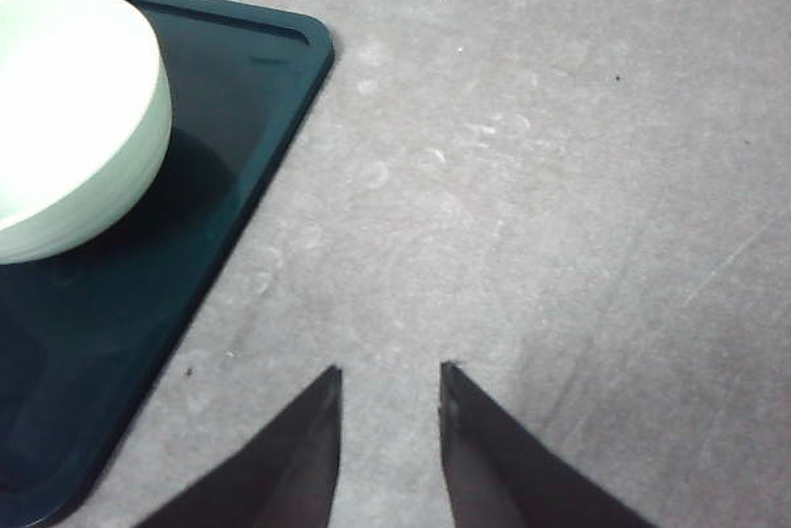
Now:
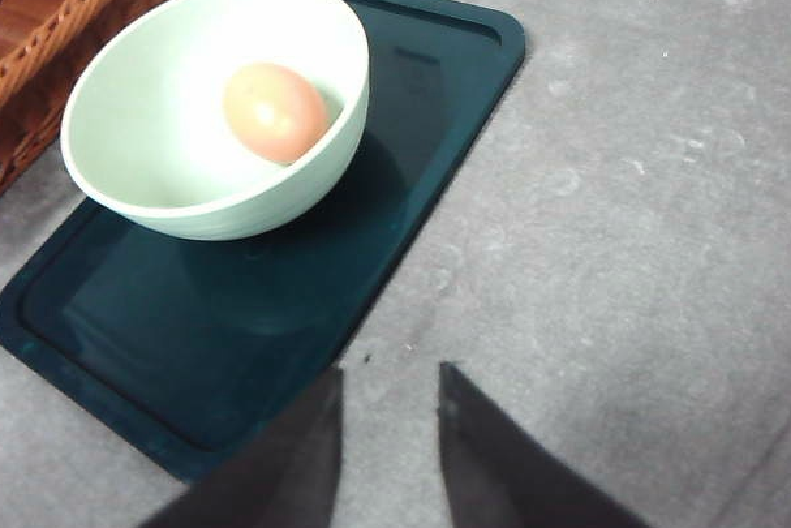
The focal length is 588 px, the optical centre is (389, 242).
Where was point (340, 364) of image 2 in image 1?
[161, 382]
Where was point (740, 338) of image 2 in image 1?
[531, 302]
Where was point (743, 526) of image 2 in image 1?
hidden
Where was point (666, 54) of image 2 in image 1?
[461, 48]
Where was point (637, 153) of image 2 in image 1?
[438, 142]
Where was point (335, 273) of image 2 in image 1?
[152, 289]
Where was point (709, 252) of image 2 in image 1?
[502, 227]
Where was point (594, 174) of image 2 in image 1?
[401, 165]
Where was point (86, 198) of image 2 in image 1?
out of view
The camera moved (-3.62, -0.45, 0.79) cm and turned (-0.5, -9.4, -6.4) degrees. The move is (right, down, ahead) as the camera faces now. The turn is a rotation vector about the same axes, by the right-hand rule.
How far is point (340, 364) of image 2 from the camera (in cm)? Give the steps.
In image 1: (161, 382)
Lens distortion: small
Corrected for the turn = (161, 382) rotated by (0.5, 9.4, 6.4) degrees = (253, 350)
Shift in x = 253 - 340 = -87 px
Pixels from centre = 253 - 389 = -136 px
Depth = (focal length * move right - pixels from centre * move ahead) / shift = (588 * (-3.62) - (-136) * 0.79) / (-87) = (-2128.56 - (-107.44)) / (-87) = -2021.12 / (-87) = 23.2 cm
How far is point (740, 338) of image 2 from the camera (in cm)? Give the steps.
In image 1: (531, 302)
Lens distortion: small
Corrected for the turn = (531, 302) rotated by (0.5, 9.4, 6.4) degrees = (630, 322)
Shift in x = 630 - 740 = -110 px
Pixels from centre = 630 - 389 = 241 px
Depth = (focal length * move right - pixels from centre * move ahead) / shift = (588 * (-3.62) - 241 * 0.79) / (-110) = (-2128.56 - 190.39) / (-110) = -2318.95 / (-110) = 21.1 cm
